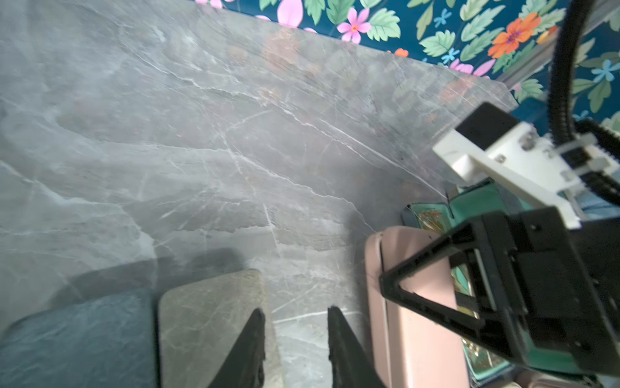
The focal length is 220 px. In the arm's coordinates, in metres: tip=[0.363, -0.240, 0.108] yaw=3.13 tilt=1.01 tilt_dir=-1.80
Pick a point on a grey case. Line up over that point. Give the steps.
Grey case: at (201, 319)
Where the gripper would land: (265, 319)
Error right in the picture ≈ -0.045 m
Error up in the picture ≈ -0.001 m
Picture right, in the arm's axes = (cos(yaw), sin(yaw)) = (cos(3.13), sin(3.13)) = (-1.000, 0.012)
Picture up, in the arm's axes = (-sin(yaw), cos(yaw)) = (-0.012, -1.000)
Move = error right × picture right + error up × picture up = -0.045 × (-1.000, 0.012) + (-0.001) × (-0.012, -1.000) = (0.045, 0.000) m
Goal = tip + move = (0.363, -0.240) + (0.045, 0.000) = (0.408, -0.240) m
Distance to move = √(0.045² + 0.000²) = 0.045 m
Already lined up (within 0.02 m)? 0.045 ≥ 0.02, so no
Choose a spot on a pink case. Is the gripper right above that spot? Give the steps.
Pink case: at (419, 335)
Where the gripper would land: (265, 319)
Error right in the picture ≈ 0.104 m
Error up in the picture ≈ -0.011 m
Picture right, in the arm's axes = (cos(yaw), sin(yaw)) = (cos(3.13), sin(3.13)) = (-1.000, 0.012)
Picture up, in the arm's axes = (-sin(yaw), cos(yaw)) = (-0.012, -1.000)
Move = error right × picture right + error up × picture up = 0.104 × (-1.000, 0.012) + (-0.011) × (-0.012, -1.000) = (-0.104, 0.012) m
Goal = tip + move = (0.363, -0.240) + (-0.104, 0.012) = (0.259, -0.228) m
Distance to move = √((-0.104)² + 0.012²) = 0.105 m
Lined up (within 0.02 m)? 0.105 ≥ 0.02, so no
